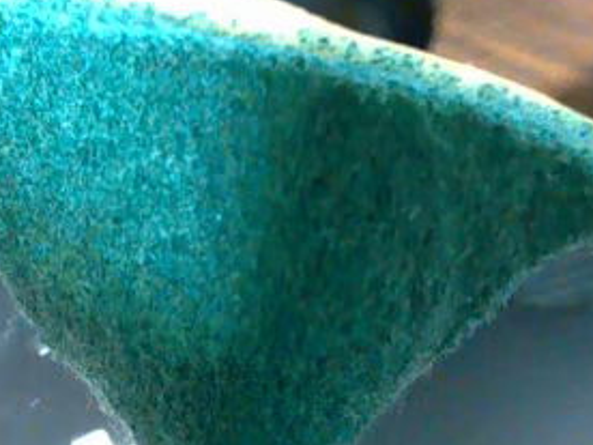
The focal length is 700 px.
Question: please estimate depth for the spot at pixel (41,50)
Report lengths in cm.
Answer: about 6.2 cm

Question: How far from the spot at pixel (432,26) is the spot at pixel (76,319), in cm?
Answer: about 20.6 cm

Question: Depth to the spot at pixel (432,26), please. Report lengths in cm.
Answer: about 24.6 cm

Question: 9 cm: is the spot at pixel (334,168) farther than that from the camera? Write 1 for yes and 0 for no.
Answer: 0

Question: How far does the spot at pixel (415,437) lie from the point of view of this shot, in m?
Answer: about 0.245 m

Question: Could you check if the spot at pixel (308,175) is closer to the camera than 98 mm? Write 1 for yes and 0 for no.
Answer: 1

